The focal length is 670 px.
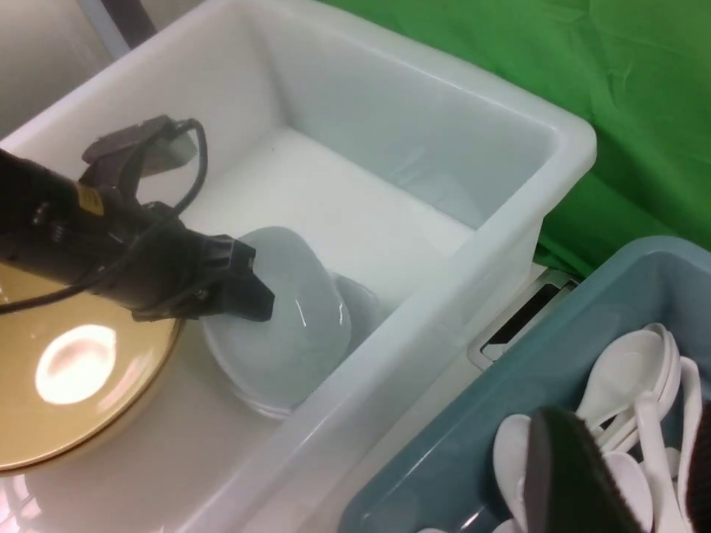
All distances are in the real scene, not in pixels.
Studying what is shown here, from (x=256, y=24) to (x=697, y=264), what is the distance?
0.441 meters

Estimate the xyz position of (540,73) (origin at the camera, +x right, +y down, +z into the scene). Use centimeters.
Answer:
(12.5, -13.0, 45.1)

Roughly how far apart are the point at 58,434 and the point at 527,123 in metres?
0.399

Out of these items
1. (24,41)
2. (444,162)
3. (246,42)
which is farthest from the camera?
(24,41)

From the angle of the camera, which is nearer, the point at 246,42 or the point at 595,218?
the point at 595,218

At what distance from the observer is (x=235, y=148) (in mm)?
694

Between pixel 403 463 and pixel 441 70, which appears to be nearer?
pixel 403 463

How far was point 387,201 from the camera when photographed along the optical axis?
0.625 m

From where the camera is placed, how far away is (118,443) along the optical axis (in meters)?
0.534

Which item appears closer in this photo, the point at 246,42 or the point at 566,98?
the point at 566,98

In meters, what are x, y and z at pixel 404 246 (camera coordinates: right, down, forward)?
(0.043, -0.017, 0.589)

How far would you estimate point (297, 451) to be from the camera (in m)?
0.350

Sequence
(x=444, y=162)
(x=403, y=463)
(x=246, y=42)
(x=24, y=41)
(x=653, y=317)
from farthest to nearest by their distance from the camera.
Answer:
(x=24, y=41)
(x=246, y=42)
(x=444, y=162)
(x=653, y=317)
(x=403, y=463)

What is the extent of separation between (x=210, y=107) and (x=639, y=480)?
49.1 centimetres

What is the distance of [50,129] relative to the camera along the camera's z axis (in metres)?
0.575

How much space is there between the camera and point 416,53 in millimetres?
518

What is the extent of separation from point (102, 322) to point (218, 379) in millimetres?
109

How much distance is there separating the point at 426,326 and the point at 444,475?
98 millimetres

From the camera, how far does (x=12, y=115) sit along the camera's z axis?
1442mm

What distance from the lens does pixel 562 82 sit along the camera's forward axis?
0.439 meters

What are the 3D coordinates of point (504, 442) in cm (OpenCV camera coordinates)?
(9.4, 11.1, 42.0)

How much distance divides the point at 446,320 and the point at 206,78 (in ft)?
1.172

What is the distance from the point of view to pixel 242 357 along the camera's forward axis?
48.4 cm
